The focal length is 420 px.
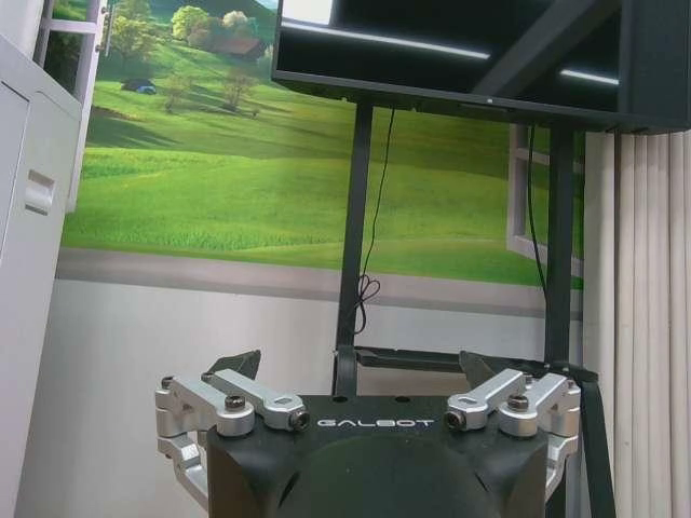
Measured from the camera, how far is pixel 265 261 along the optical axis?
1.104 meters

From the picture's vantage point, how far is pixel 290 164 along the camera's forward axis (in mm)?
1136

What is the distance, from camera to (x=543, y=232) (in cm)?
113.4

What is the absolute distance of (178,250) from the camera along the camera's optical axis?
1.097 meters

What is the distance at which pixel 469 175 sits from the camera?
1156 mm

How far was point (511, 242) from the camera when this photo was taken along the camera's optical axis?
1142mm

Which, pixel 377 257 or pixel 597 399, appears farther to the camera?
pixel 377 257

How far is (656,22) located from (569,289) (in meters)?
0.645

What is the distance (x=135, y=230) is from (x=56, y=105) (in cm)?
37.1

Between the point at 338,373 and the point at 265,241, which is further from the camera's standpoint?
the point at 265,241

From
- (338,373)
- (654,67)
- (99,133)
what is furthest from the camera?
(99,133)

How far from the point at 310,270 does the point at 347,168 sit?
29.1cm

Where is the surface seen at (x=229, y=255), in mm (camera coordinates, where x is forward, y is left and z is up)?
(1102, 293, 19)

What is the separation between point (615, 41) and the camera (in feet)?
3.145

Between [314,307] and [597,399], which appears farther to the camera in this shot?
[314,307]

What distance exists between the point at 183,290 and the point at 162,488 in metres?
0.486

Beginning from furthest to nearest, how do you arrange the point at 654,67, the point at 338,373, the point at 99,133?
the point at 99,133, the point at 654,67, the point at 338,373

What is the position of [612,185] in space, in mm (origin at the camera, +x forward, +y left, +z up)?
(1042, -672, 193)

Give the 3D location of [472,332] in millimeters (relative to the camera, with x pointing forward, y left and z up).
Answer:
(1110, -343, -185)

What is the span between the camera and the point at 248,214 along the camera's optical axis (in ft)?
3.662

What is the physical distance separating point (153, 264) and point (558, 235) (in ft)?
3.367

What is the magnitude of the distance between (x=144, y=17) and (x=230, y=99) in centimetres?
34.2

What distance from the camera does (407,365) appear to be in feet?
2.637
